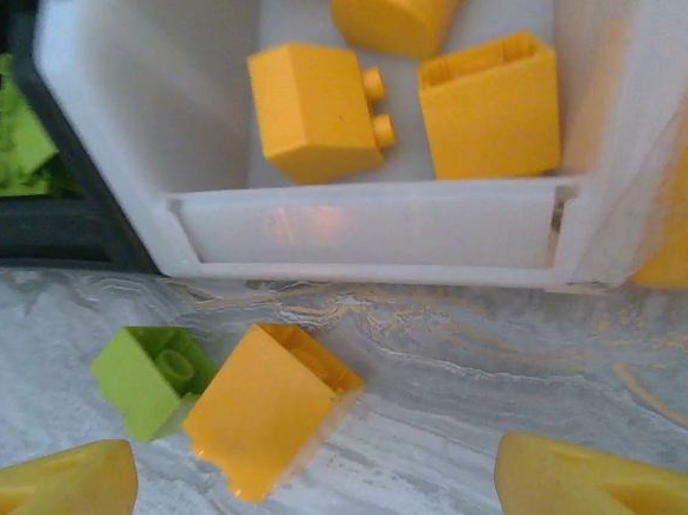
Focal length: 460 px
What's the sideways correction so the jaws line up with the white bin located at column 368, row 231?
0.5 inches right
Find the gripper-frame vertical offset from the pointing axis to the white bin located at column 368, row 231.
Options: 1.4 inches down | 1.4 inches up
1.4 inches up
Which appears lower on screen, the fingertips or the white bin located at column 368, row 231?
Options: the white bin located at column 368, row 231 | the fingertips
the fingertips
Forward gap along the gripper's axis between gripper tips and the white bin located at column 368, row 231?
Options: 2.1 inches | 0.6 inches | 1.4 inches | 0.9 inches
1.4 inches
